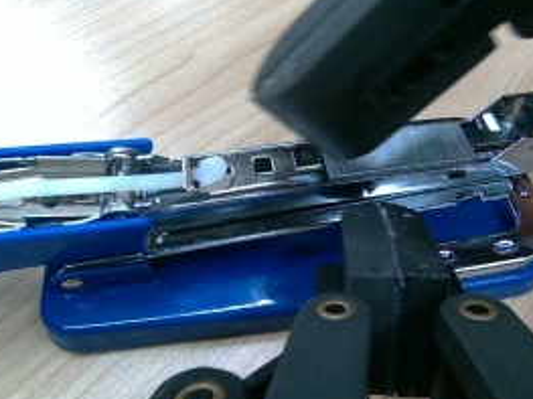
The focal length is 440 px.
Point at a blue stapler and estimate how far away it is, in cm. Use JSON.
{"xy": [181, 244], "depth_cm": 10.1}
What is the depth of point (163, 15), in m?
0.188
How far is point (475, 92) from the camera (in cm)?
17.4
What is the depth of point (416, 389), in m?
0.067
